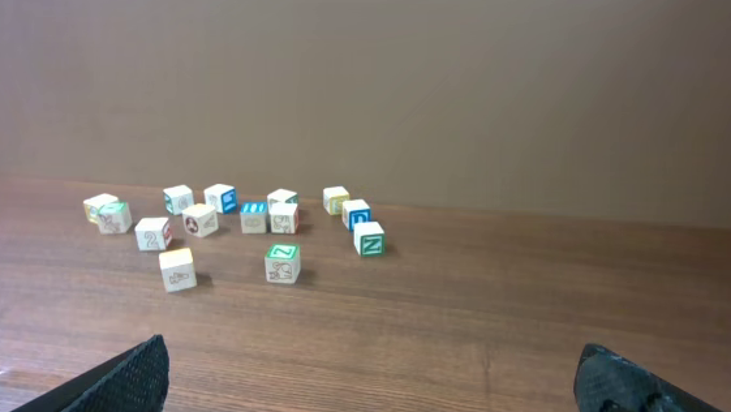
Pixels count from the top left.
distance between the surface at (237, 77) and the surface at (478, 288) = 43 centimeters
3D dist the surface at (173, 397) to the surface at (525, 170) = 51 centimeters
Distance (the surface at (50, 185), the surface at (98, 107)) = 15 centimeters
